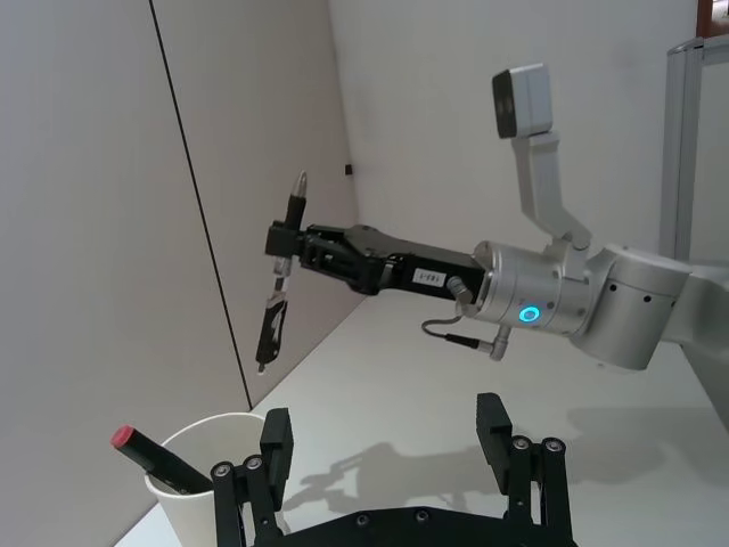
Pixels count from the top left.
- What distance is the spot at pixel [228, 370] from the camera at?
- around 52.9 cm
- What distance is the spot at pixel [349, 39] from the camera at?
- around 75.3 cm
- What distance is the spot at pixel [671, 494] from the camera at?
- around 36.9 cm
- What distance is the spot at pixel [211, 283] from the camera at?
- around 50.6 cm
